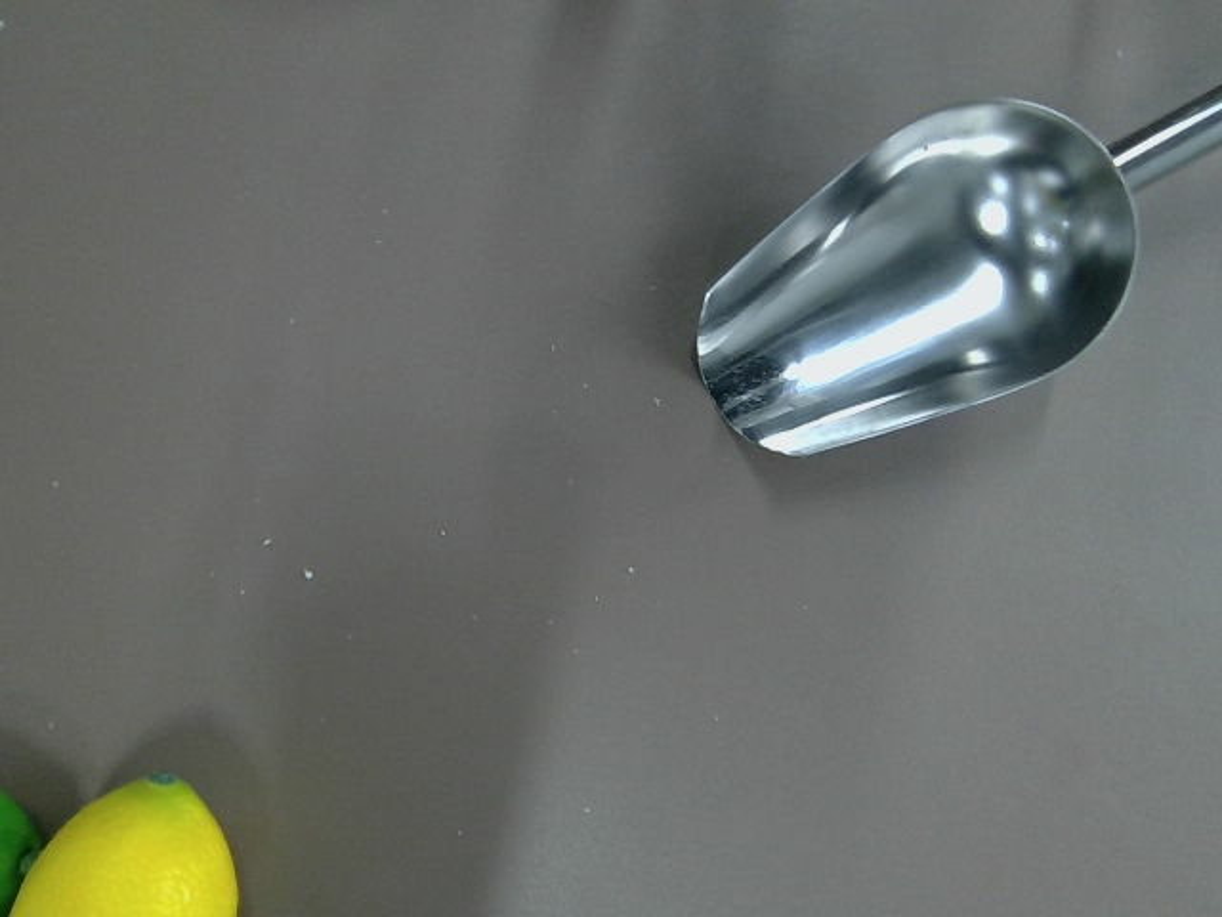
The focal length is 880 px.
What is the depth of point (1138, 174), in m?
0.296
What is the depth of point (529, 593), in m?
0.325
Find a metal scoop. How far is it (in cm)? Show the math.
Location: (965, 258)
Edges: (924, 119), (1013, 388)
Apparent size = √((1013 − 924)² + (388 − 119)²) = 283 px
Actual size ≈ 10.1 cm
Distance from the camera = focal length × actual size / apparent size = 880 × 10.1 / 283 = 31.4 cm
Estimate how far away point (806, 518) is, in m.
0.327
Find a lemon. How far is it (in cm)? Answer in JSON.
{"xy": [142, 851], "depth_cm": 27.7}
